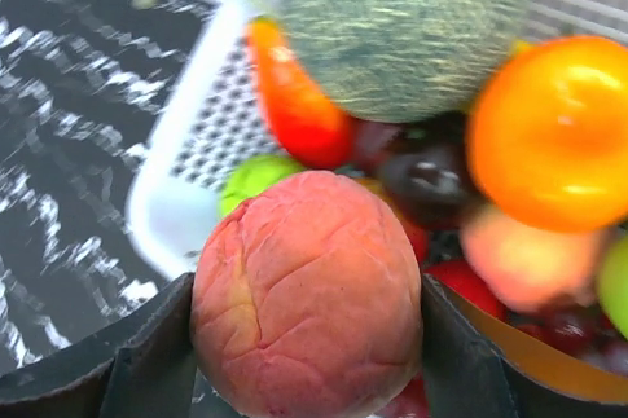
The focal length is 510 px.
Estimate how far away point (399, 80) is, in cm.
21.3
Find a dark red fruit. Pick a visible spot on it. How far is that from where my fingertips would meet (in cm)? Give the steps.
Where the fingertips would meet: pixel (308, 286), depth ~ 14.9 cm
Dark red fruit: pixel (455, 273), depth ~ 28.5 cm
Forward = object depth - fingertip depth = 28.5 - 14.9 = 13.6 cm
Right of the fingertips ~ 8.1 cm
Down from the fingertips ~ 1.1 cm
Distance = sqrt(forward**2 + right**2 + down**2) = sqrt(13.6**2 + 8.1**2 + 1.1**2) = 15.9 cm
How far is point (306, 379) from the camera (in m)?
0.111
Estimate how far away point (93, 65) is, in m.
0.496
